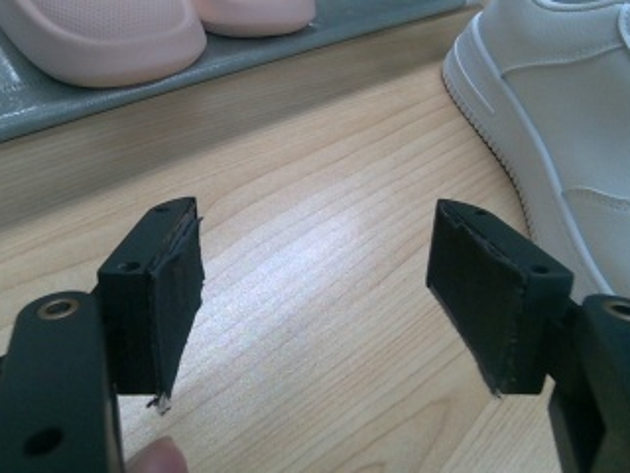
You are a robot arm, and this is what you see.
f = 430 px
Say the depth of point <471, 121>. 11.2 in
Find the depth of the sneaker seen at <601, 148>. 8.1 in
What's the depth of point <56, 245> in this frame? 6.4 in
